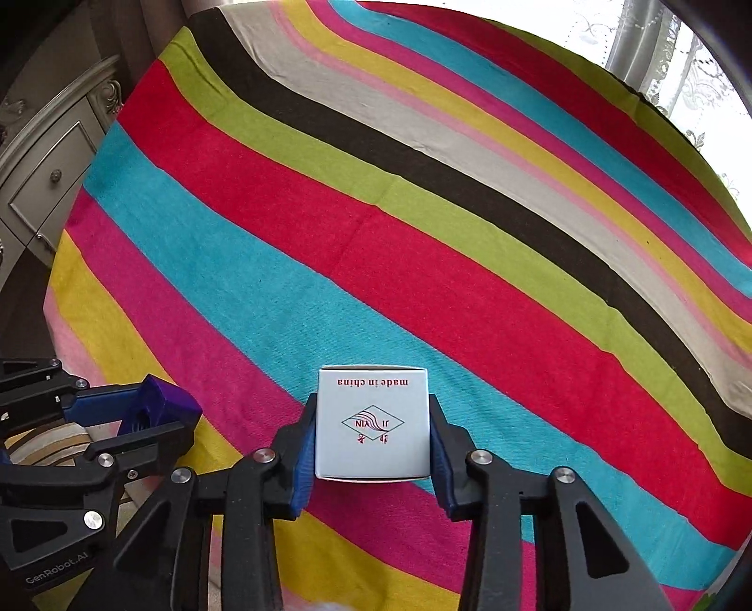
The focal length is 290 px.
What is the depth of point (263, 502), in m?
0.060
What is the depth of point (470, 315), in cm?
15.2
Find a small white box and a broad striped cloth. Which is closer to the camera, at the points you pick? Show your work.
Small white box: pixel (372, 410), depth ≈ 9.2 cm
Broad striped cloth: pixel (317, 183), depth ≈ 18.8 cm
Compare the depths: 9.2 < 18.8
Answer: small white box
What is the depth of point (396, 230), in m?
0.174
